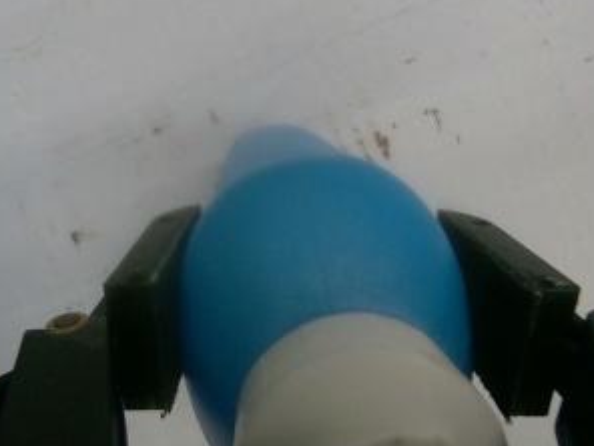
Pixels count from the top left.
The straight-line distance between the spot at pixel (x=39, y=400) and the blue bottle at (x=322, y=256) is five centimetres.
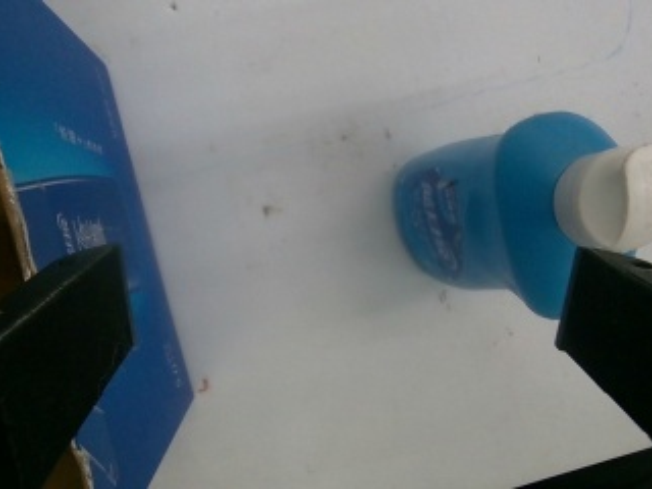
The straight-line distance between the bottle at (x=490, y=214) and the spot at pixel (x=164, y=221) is twenty-two centimetres.
